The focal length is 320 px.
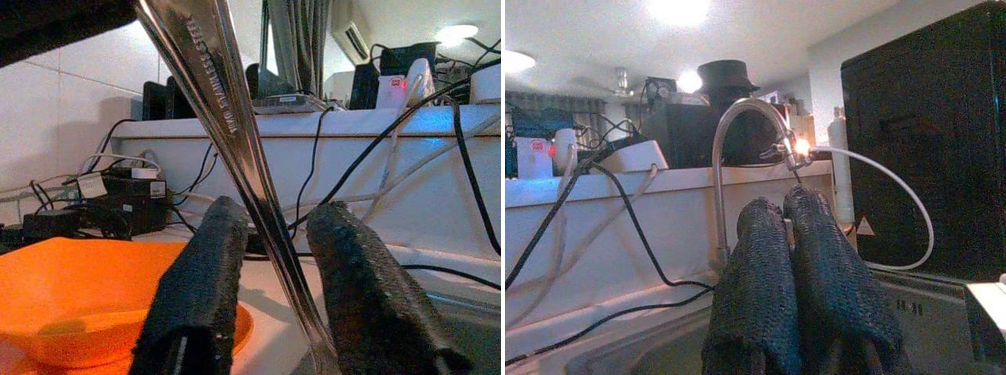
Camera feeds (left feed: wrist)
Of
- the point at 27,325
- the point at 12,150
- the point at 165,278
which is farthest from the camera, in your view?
the point at 12,150

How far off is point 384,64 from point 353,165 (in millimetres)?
209

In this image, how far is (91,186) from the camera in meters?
0.599

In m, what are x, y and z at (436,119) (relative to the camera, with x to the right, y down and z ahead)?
(0.244, -0.086, 0.407)

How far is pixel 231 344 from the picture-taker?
0.205 ft

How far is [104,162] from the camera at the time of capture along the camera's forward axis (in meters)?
0.776

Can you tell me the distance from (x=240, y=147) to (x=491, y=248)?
454mm

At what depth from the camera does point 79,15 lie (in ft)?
0.259

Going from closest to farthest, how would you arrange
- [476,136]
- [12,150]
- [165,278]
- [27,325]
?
1. [165,278]
2. [27,325]
3. [476,136]
4. [12,150]

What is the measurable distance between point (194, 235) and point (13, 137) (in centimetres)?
71.6

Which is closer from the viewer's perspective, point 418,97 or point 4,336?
point 4,336

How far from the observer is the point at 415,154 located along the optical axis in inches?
17.02

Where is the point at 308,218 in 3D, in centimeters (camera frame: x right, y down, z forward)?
(2.0, 1.2, 10.9)

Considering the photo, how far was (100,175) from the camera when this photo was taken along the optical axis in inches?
24.50

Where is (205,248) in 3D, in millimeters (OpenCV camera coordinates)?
(-11, 15, 75)

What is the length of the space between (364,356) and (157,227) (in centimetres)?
60.2

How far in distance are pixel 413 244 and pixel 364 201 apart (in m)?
0.090

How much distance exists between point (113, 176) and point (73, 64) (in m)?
0.292

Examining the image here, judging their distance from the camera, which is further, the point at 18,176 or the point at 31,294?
the point at 18,176

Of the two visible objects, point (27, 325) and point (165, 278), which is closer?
point (165, 278)

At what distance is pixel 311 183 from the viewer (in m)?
0.509

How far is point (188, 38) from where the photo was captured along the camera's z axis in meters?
0.077

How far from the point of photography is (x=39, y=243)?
302 mm
